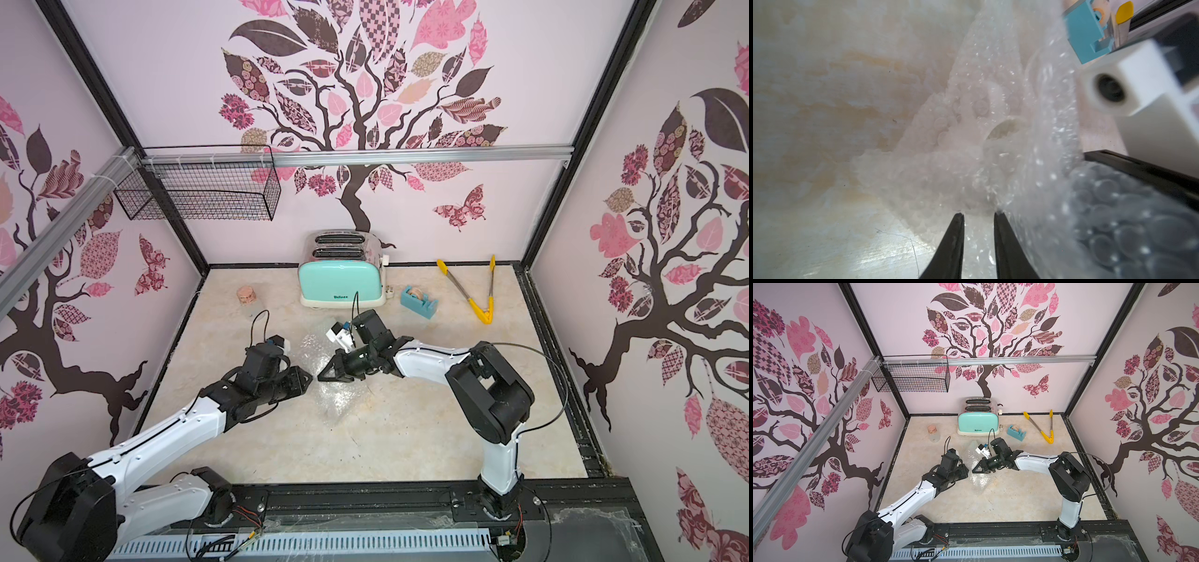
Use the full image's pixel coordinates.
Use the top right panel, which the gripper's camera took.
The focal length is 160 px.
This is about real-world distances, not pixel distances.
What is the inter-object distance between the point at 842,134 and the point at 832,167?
0.027m

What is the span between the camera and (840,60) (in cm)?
14.0

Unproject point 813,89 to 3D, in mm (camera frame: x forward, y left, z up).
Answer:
(130, 136, 36)

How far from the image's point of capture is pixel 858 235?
136mm

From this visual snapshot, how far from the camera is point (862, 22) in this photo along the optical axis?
151mm

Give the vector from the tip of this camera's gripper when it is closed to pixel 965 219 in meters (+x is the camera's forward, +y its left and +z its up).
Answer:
(0.067, 0.012, -0.031)

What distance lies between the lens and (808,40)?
0.131m

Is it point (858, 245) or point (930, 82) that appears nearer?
point (858, 245)

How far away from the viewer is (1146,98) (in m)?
0.076

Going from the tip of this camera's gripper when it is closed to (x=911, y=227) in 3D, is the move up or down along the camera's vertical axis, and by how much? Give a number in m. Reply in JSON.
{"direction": "down", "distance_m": 0.037}

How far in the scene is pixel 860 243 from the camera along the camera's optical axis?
13.7 cm

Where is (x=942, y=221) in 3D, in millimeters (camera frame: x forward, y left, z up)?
(165, 37, -85)

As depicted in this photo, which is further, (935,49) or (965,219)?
(935,49)

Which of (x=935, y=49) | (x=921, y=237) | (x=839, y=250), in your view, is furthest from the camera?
(x=935, y=49)

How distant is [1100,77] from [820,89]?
0.682ft

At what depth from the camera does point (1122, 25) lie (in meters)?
0.503

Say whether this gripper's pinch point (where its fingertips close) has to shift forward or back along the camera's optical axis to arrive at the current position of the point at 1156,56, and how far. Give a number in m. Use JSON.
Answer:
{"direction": "back", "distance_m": 0.023}

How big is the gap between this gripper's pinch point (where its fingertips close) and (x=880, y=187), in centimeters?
10.5

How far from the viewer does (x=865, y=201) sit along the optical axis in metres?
0.141

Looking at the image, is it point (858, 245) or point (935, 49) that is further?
point (935, 49)

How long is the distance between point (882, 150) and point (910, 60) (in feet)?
0.311

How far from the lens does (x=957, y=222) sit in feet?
0.272

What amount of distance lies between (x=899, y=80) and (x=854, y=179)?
0.098 m

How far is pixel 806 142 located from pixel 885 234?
0.324 ft

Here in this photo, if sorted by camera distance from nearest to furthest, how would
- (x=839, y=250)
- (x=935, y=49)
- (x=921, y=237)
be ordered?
(x=839, y=250), (x=921, y=237), (x=935, y=49)

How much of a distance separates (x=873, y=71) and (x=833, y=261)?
15.8 cm

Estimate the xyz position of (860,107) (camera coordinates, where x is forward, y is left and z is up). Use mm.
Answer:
(145, 108, 25)
